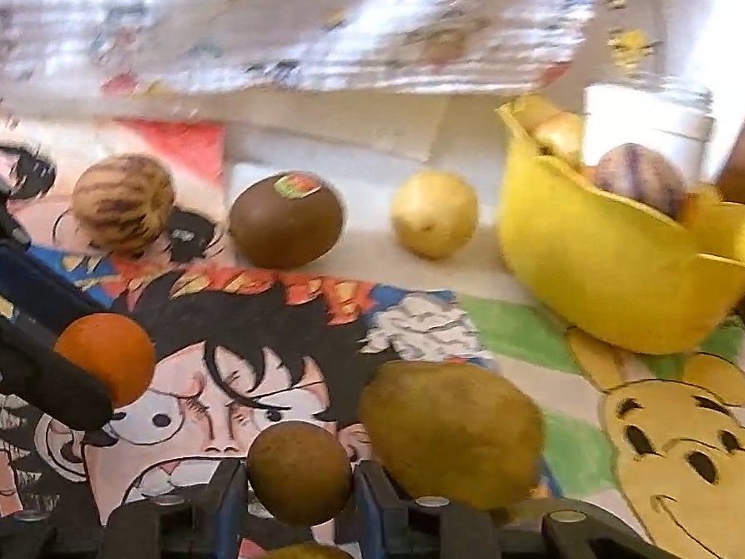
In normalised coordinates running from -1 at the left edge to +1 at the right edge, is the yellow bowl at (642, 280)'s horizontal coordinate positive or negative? positive
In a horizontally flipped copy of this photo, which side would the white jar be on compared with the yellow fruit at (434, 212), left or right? left
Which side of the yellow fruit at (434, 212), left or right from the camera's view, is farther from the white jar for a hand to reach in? left
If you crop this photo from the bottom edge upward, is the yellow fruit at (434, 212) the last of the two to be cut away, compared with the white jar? no
